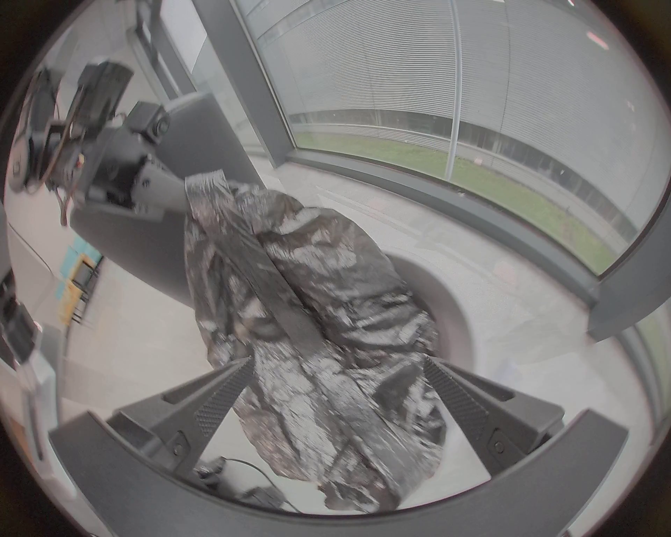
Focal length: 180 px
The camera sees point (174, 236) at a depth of 7.7 in.
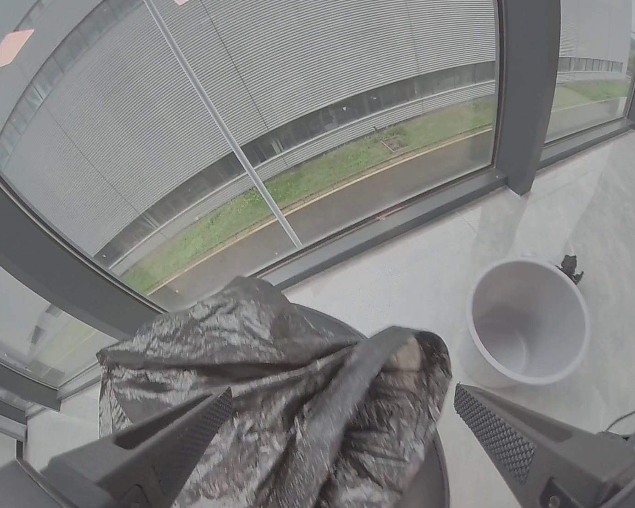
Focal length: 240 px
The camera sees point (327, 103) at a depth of 19.3 in.
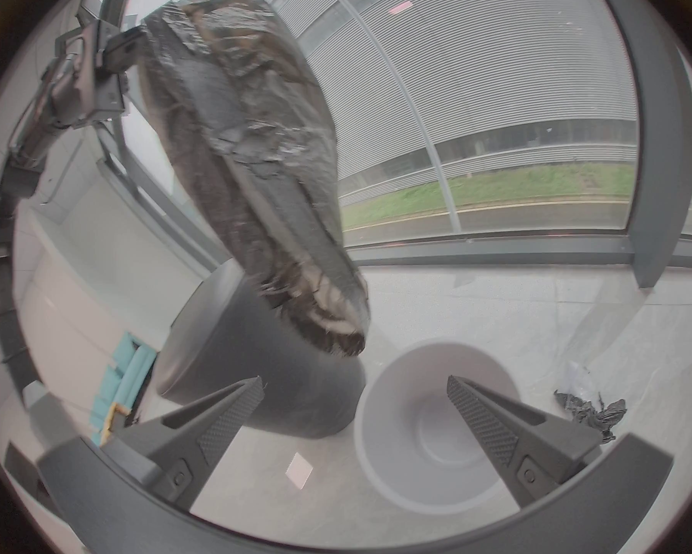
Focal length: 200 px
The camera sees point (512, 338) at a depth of 14.9 in.
